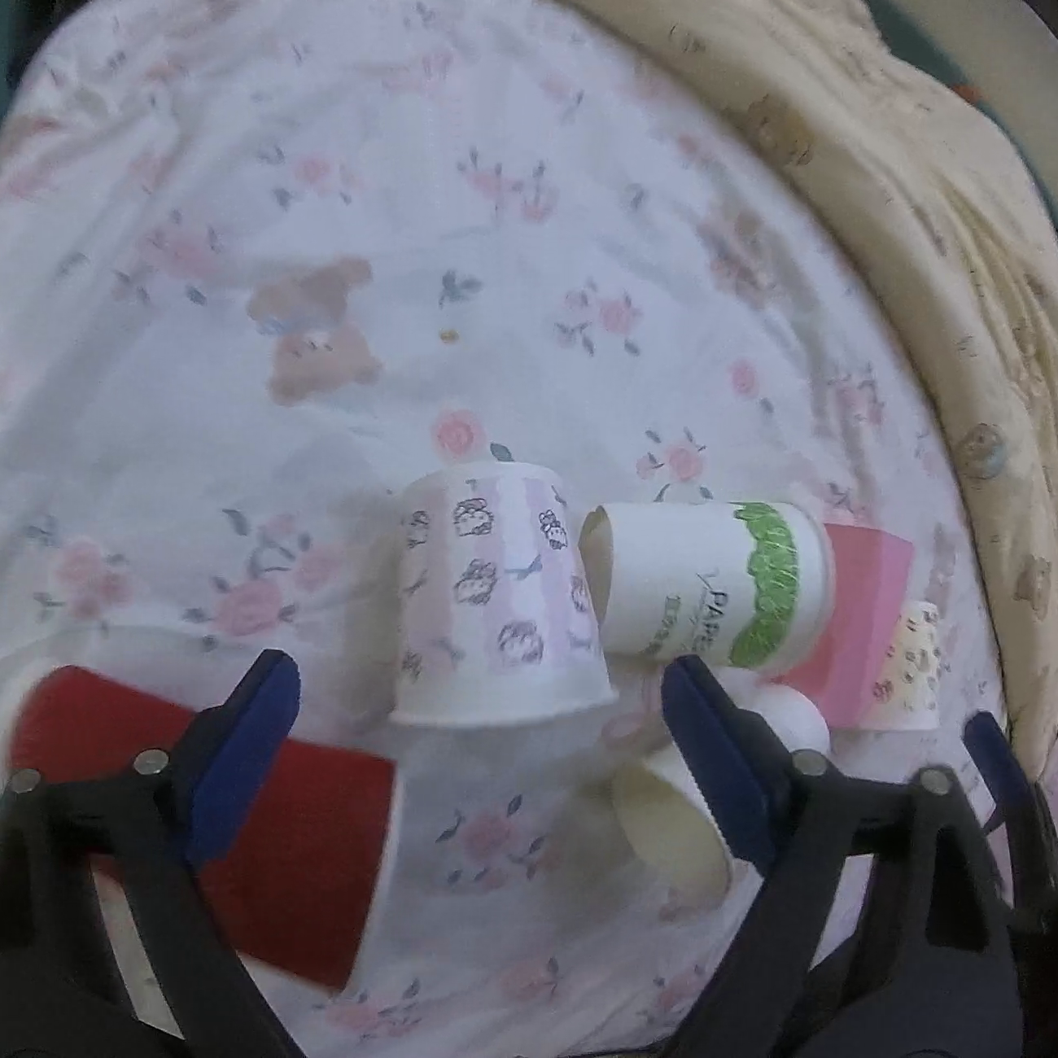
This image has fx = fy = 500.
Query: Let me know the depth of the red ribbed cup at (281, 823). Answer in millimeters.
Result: Somewhere near 103 millimeters.
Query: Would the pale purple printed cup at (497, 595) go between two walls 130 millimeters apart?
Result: Yes.
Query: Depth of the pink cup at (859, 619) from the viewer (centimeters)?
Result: I'd estimate 18.0 centimeters.
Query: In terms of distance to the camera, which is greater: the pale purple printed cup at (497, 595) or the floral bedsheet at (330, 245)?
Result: I'd go with the floral bedsheet.
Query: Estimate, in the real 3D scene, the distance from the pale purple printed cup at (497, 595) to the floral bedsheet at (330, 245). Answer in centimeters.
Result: Around 16.3 centimeters.
